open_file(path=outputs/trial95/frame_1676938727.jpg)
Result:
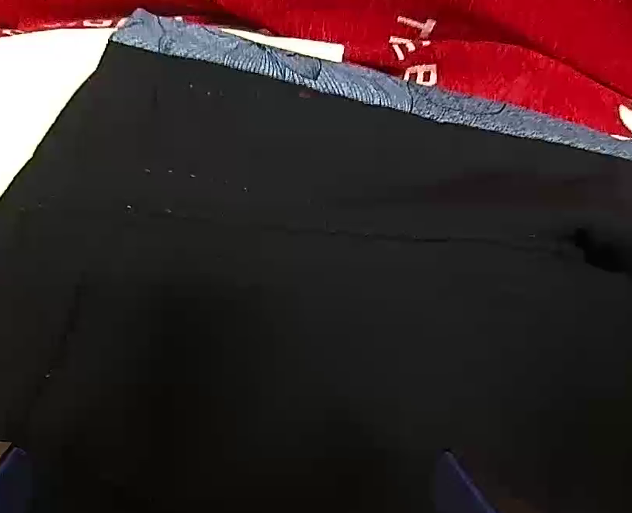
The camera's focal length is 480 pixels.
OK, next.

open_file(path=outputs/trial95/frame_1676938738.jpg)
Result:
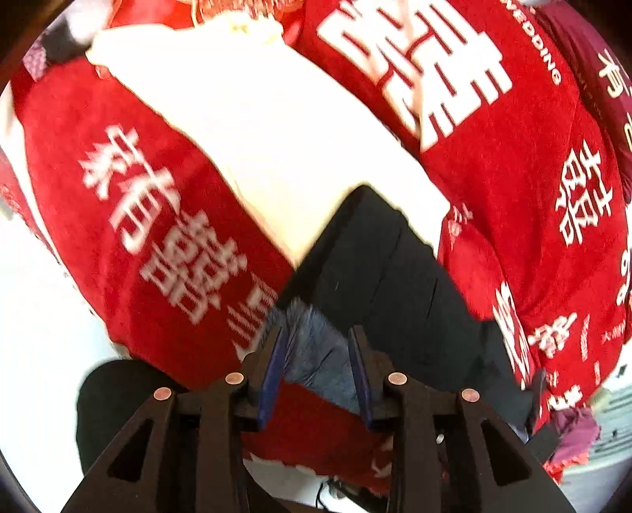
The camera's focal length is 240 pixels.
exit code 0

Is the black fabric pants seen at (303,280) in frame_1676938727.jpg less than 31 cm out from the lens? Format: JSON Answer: {"estimate": true}
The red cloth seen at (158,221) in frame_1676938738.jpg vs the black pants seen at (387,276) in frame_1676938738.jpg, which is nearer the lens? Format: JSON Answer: {"estimate": "red cloth"}
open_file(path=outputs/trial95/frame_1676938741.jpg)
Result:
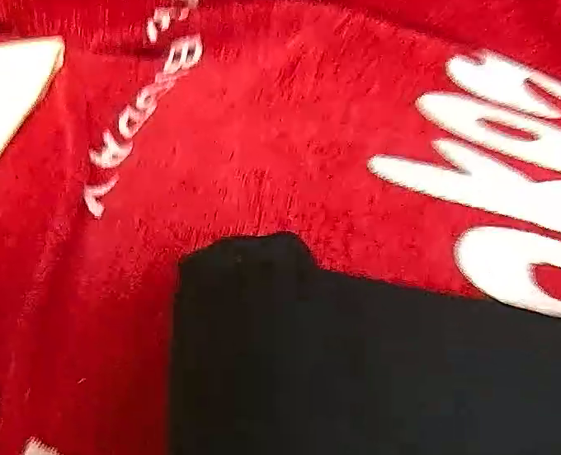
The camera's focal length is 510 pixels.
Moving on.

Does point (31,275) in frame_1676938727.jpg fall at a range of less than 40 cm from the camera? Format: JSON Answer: {"estimate": true}
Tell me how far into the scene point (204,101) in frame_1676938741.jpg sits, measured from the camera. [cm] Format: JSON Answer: {"estimate_cm": 32.1}
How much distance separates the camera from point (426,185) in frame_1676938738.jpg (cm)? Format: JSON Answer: {"estimate_cm": 38.9}
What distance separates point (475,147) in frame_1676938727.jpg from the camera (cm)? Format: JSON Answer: {"estimate_cm": 29.1}
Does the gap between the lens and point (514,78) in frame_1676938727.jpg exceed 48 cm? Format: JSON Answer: {"estimate": false}
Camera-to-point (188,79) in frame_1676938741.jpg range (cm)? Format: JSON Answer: {"estimate_cm": 35.4}
